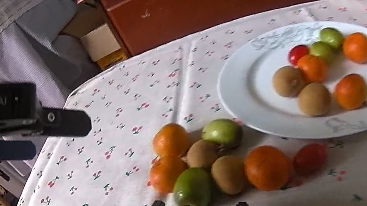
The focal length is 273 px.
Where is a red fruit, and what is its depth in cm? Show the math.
Position in the image: (309, 158)
Opposite edges: (307, 144), (313, 175)
Apparent span = sqrt((313 - 307)^2 + (175 - 144)^2) = 32 px
True span ≈ 2.2 cm
Distance from the camera = focal length * true span / apparent span = 273 * 2.2 / 32 = 18.8 cm
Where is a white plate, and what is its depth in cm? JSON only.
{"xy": [239, 88], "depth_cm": 27.4}
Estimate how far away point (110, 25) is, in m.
0.43
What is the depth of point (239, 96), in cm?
26.3
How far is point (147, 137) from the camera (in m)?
0.29
